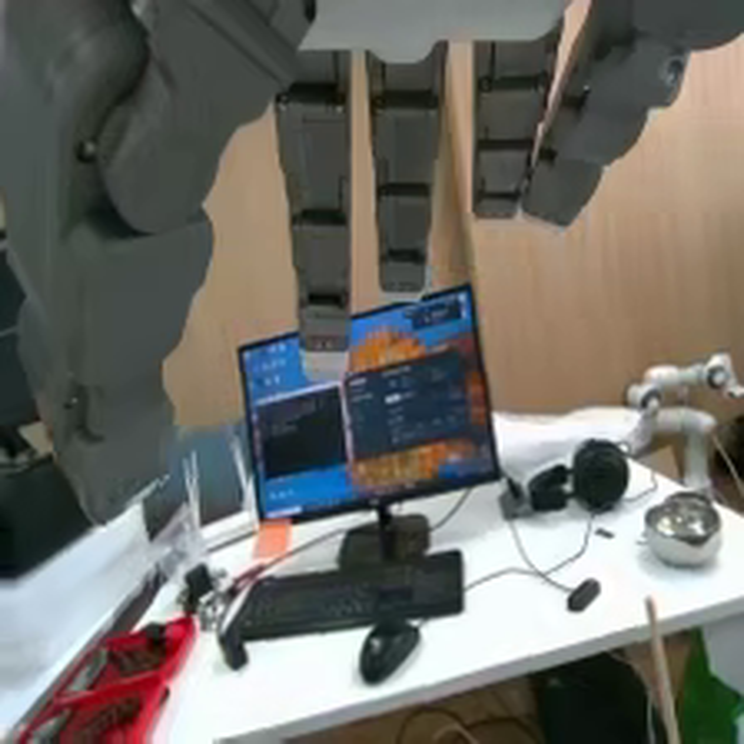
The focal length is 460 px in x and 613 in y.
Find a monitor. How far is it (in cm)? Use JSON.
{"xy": [410, 416], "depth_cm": 99.2}
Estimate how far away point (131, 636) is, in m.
0.849
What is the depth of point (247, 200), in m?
2.705
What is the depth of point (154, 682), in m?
0.743
